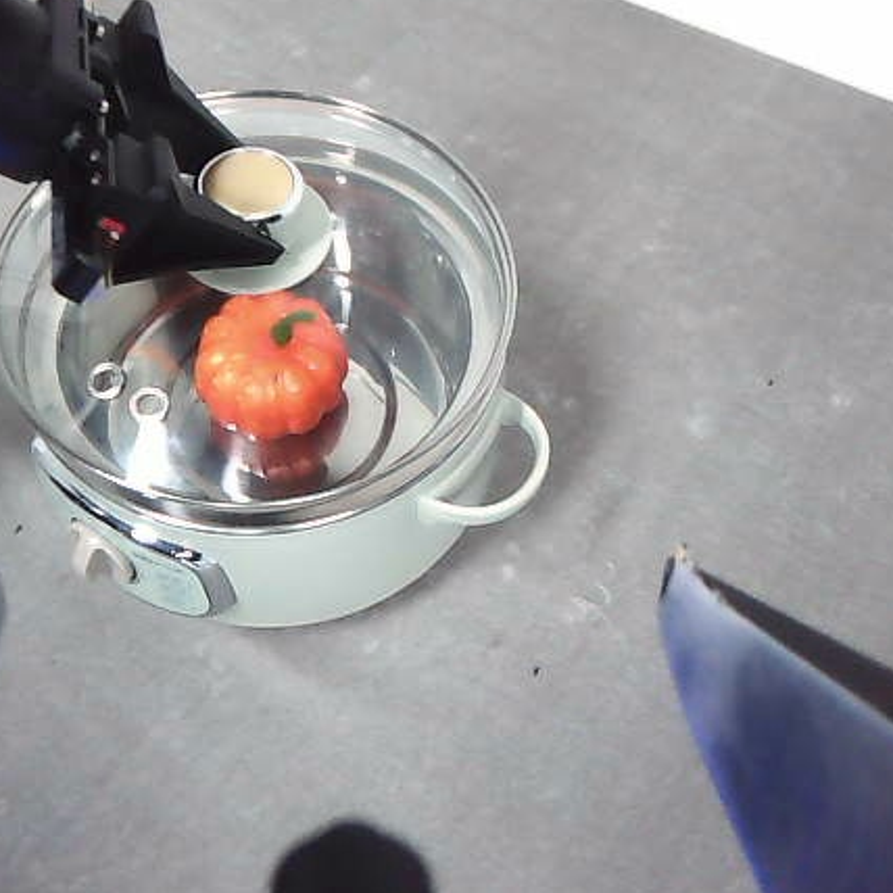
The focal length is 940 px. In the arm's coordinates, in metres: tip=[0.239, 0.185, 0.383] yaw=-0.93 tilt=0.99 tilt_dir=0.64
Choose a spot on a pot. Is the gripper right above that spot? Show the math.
Pot: at (278, 578)
Going straight down, the gripper lands: below the picture
Error right in the picture: about -0.023 m
Error up in the picture: about 0.125 m
Picture right, in the arm's axes = (cos(yaw), sin(yaw)) = (cos(-0.93), sin(-0.93)) = (0.598, -0.802)
Picture up, in the arm's axes = (-sin(yaw), cos(yaw)) = (0.802, 0.598)
Move = error right * picture right + error up * picture up = -0.023 * (0.598, -0.802) + 0.125 * (0.802, 0.598) = (0.086, 0.093) m
Goal = tip + move = (0.239, 0.185) + (0.086, 0.093) = (0.325, 0.278) m
Distance to move = sqrt(0.086^2 + 0.093^2) = 0.127 m
Lined up (within 0.02 m)? 0.127 >= 0.02, so no
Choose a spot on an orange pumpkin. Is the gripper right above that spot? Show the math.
Orange pumpkin: at (270, 372)
Going straight down, the gripper lands: below the picture
Error right in the picture: about -0.032 m
Error up in the picture: about 0.227 m
Picture right, in the arm's axes = (cos(yaw), sin(yaw)) = (cos(-0.93), sin(-0.93)) = (0.598, -0.802)
Picture up, in the arm's axes = (-sin(yaw), cos(yaw)) = (0.802, 0.598)
Move = error right * picture right + error up * picture up = -0.032 * (0.598, -0.802) + 0.227 * (0.802, 0.598) = (0.163, 0.161) m
Goal = tip + move = (0.239, 0.185) + (0.163, 0.161) = (0.402, 0.346) m
Distance to move = sqrt(0.163^2 + 0.161^2) = 0.229 m
Lined up (within 0.02 m)? 0.229 >= 0.02, so no
